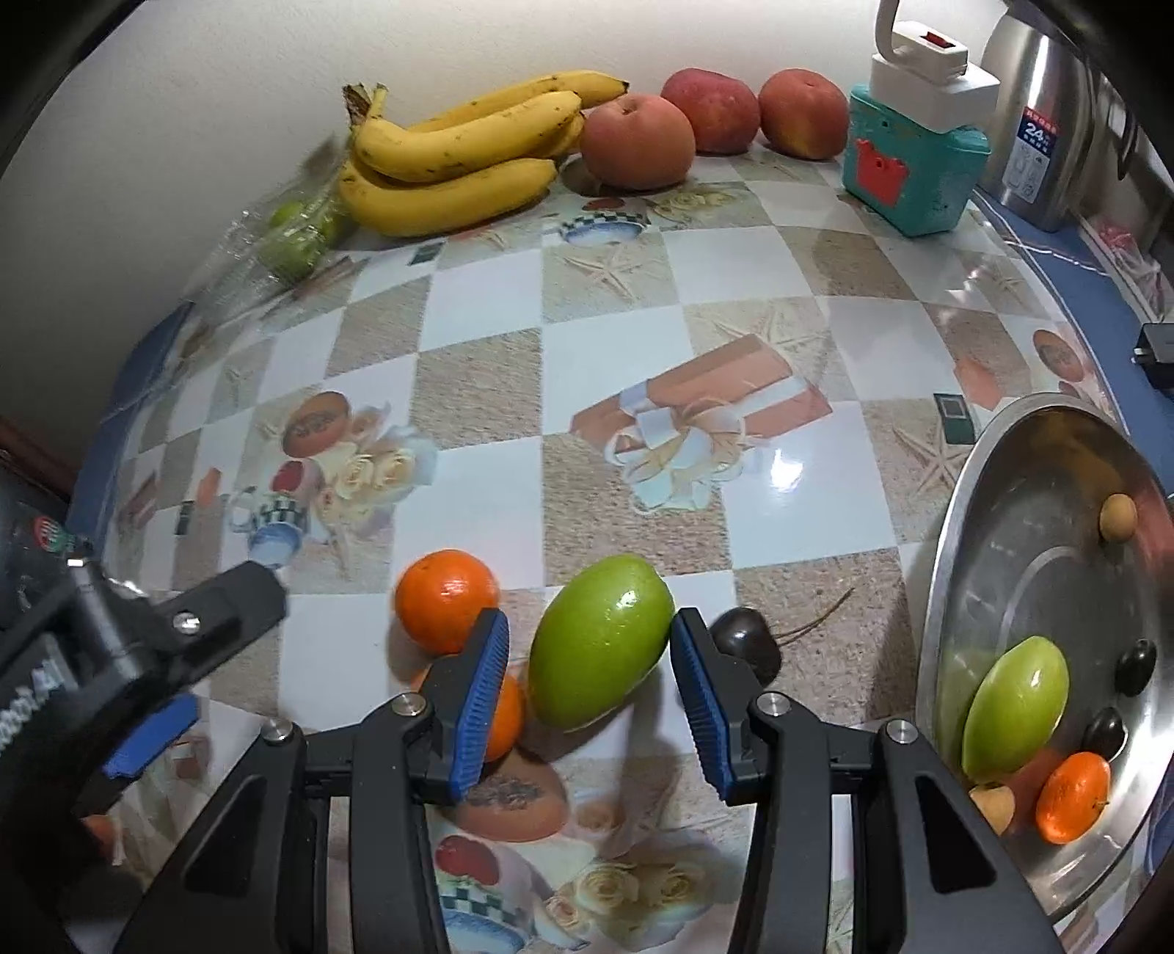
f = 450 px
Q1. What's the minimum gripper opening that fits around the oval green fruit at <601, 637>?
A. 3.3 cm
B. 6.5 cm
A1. A

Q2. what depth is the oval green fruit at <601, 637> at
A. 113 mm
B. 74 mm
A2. A

